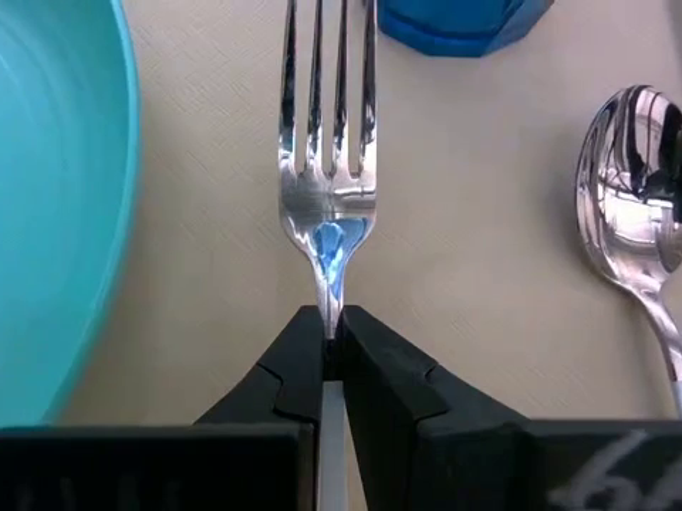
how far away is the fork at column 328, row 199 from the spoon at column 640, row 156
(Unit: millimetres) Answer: Best guess: 85 mm.
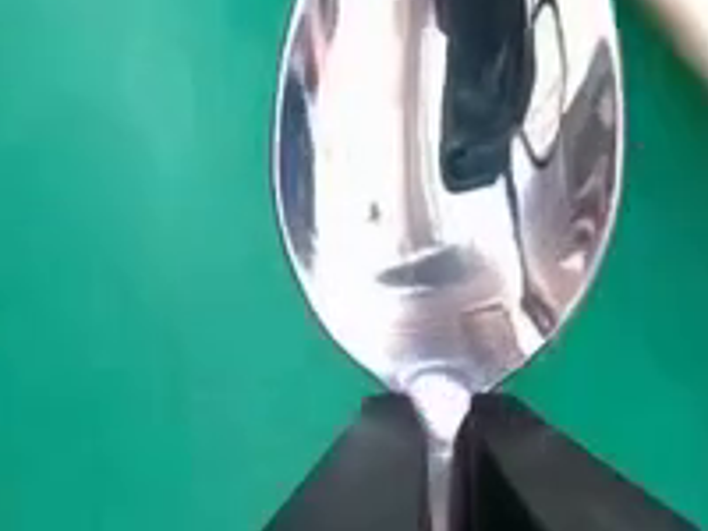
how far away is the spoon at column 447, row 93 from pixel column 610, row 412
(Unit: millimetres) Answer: Best guess: 105 mm.
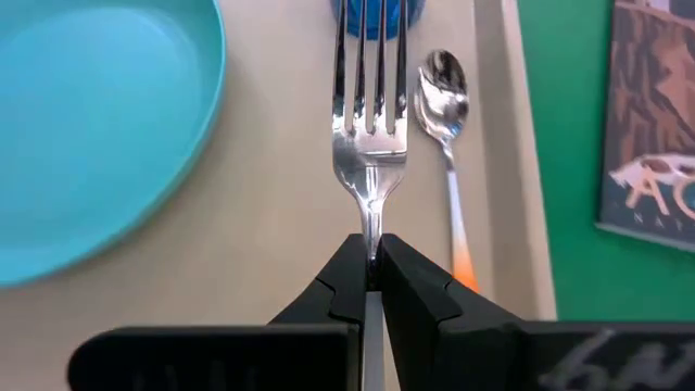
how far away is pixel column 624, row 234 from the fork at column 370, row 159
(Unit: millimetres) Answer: Best guess: 180 mm.
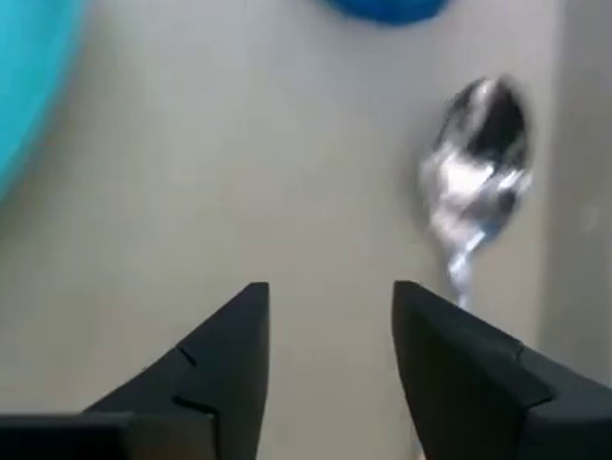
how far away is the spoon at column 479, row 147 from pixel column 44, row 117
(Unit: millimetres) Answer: Best guess: 143 mm.
